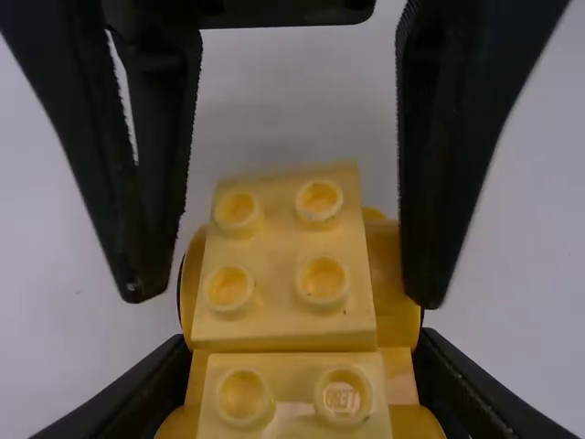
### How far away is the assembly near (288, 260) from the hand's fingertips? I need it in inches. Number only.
1.5

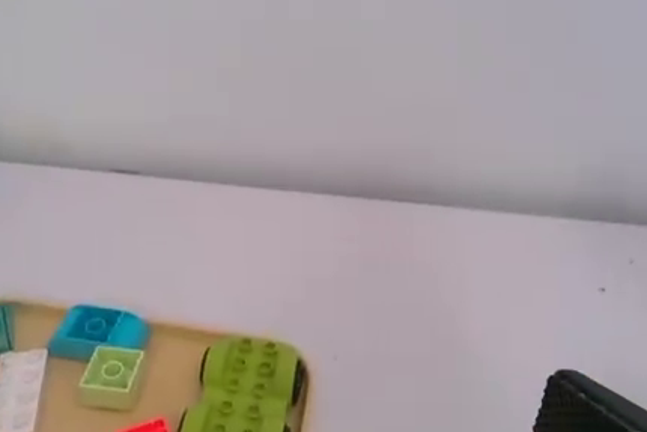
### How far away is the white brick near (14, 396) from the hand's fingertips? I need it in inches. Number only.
12.8

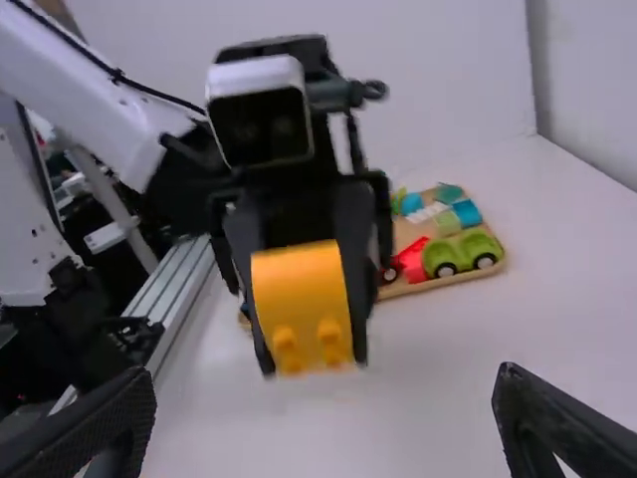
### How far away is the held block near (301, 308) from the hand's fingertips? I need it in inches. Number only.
1.7

